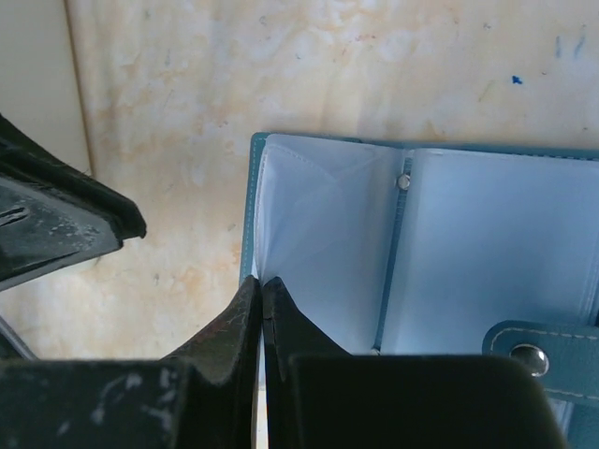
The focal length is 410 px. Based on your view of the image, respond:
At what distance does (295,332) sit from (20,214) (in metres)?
0.11

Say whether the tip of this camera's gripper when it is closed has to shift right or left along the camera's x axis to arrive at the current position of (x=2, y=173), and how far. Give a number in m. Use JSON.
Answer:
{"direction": "left", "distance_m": 0.088}

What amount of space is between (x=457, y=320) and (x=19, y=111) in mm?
305

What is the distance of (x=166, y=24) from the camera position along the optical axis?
24.7 centimetres

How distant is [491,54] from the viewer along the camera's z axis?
0.14 metres

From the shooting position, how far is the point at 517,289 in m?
0.14

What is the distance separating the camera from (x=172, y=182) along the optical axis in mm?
256

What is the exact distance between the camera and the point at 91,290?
33.5 centimetres

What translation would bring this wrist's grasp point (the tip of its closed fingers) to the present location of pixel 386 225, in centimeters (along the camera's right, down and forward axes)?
(4.6, -2.1, 1.1)

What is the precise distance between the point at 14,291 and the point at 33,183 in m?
0.42

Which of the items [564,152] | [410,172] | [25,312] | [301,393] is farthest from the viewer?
[25,312]

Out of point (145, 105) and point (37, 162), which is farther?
point (145, 105)

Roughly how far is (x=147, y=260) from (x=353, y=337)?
0.582 feet

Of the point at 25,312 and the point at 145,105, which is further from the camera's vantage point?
the point at 25,312

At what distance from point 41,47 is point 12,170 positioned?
0.22 metres

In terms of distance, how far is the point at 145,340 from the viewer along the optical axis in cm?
29.0

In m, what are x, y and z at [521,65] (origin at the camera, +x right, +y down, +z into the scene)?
(0.074, -0.053, 0.139)

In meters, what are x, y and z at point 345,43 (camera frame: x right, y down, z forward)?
(0.020, -0.078, 0.176)

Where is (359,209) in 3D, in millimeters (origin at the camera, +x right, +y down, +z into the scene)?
(22, -6, 154)

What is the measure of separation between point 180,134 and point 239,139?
52 mm

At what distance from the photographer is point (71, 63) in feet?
1.03

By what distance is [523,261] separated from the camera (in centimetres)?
13.7

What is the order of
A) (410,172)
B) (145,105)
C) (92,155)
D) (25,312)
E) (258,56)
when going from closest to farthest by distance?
(410,172)
(258,56)
(145,105)
(92,155)
(25,312)

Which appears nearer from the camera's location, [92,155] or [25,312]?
[92,155]

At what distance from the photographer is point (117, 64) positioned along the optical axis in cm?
28.3

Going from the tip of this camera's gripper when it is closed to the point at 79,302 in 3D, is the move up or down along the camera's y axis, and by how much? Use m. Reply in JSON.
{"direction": "down", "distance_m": 0.049}

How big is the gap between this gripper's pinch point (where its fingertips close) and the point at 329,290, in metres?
0.02
